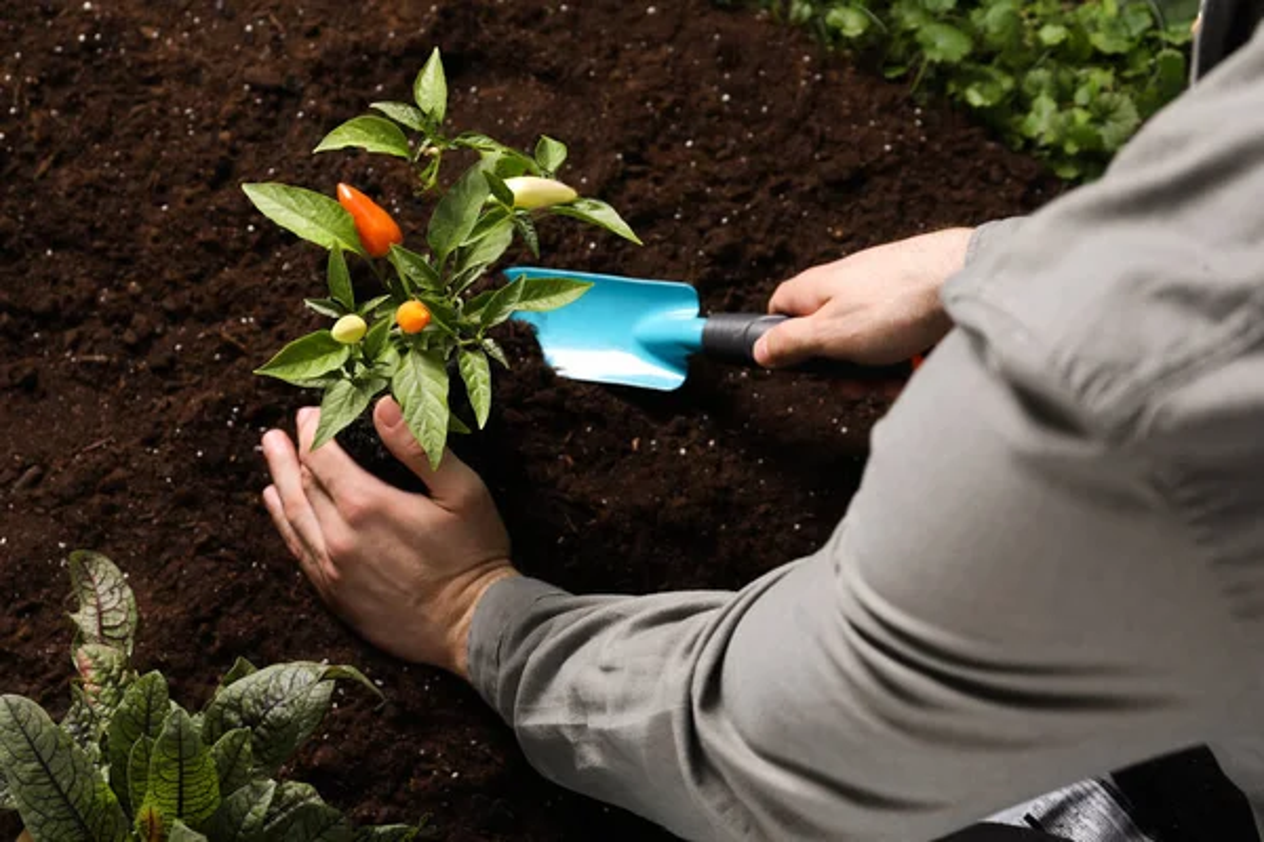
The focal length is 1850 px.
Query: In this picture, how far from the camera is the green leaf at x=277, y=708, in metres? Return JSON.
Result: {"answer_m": 1.05}
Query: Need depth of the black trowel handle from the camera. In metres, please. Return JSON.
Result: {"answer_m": 1.21}
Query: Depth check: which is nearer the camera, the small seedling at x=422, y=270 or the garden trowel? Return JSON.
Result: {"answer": "small seedling"}
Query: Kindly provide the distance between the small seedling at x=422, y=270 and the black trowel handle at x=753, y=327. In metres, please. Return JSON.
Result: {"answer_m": 0.24}
